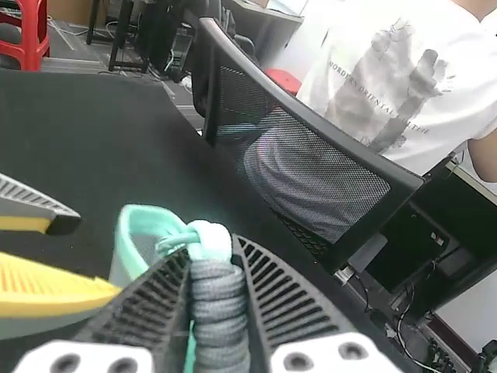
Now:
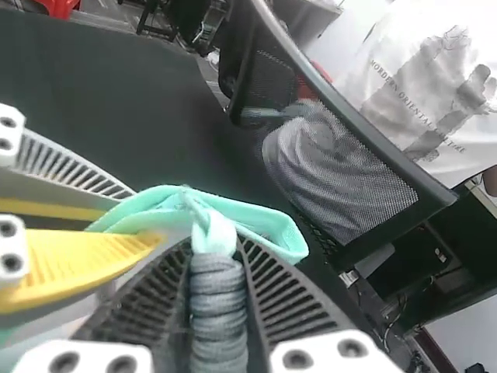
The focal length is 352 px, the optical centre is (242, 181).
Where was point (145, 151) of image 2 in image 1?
[123, 183]
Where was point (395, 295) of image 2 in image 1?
[402, 286]
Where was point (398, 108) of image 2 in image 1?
[361, 102]
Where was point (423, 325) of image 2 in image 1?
[434, 311]
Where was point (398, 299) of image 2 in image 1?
[406, 289]
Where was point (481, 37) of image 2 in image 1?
[426, 25]
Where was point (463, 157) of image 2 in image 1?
[429, 138]
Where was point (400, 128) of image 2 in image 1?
[366, 120]
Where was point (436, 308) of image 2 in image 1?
[443, 292]
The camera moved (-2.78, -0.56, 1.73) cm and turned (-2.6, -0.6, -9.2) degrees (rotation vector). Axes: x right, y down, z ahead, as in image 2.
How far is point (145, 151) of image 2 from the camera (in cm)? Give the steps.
Match in image 1: (123, 183)
Lens distortion: small
Corrected for the turn = (123, 183) rotated by (2.6, 0.6, 9.2) degrees = (129, 148)
Parallax in x = 129 - 145 = -16 px
Pixels from centre = 129 - 242 = -113 px
Depth = (focal length * move right - pixels from centre * move ahead) / parallax = (352 * (-2.78) - (-113) * 1.73) / (-16) = (-978.56 - (-195.49)) / (-16) = -783.07 / (-16) = 48.9 cm
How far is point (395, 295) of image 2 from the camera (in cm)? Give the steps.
Match in image 1: (402, 286)
Lens distortion: small
Corrected for the turn = (402, 286) rotated by (2.6, 0.6, 9.2) degrees = (387, 293)
Parallax in x = 387 - 395 = -8 px, too small to triangulate
Estimated depth: about 137.0 cm
